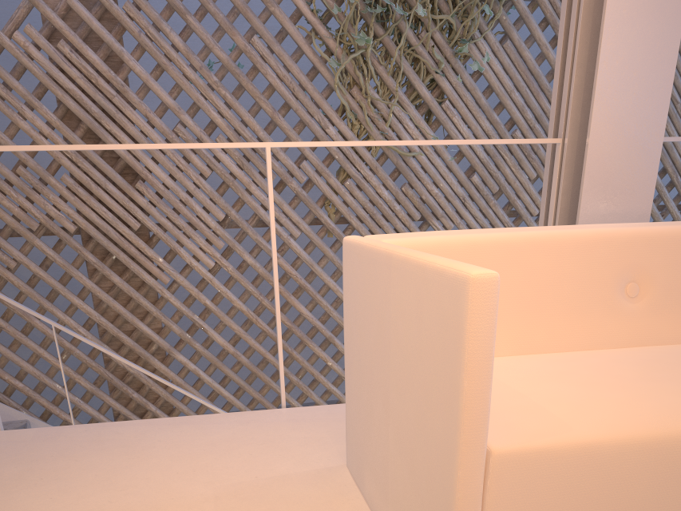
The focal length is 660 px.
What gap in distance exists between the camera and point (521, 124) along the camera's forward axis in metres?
3.06

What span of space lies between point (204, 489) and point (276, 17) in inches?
83.0

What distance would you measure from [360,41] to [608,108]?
5.11 ft

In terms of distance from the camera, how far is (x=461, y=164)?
4445 millimetres

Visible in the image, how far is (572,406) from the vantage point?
0.64 meters

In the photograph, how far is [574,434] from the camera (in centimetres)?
58

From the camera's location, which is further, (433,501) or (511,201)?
(511,201)

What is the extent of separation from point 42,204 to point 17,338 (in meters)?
0.48

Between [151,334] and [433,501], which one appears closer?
[433,501]

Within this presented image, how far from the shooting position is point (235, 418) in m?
1.30

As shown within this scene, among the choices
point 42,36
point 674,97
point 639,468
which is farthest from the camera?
point 674,97

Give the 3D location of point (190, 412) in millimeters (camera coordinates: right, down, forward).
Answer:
(-629, 616, 2715)

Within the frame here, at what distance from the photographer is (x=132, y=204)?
2619 millimetres

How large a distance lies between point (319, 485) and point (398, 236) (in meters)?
0.37

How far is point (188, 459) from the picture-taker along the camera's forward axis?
1.08 metres

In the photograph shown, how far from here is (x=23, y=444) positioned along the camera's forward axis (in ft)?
3.85

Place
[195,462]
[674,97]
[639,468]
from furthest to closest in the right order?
[674,97] → [195,462] → [639,468]

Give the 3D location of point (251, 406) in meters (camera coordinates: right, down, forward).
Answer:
(-0.39, 0.62, 2.85)

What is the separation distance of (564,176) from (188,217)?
63.0 inches

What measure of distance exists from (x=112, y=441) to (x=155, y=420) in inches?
5.1

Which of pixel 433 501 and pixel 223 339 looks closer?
pixel 433 501

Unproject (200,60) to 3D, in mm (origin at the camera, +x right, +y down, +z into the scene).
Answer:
(-481, -618, 2675)

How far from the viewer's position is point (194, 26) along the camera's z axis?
266 cm
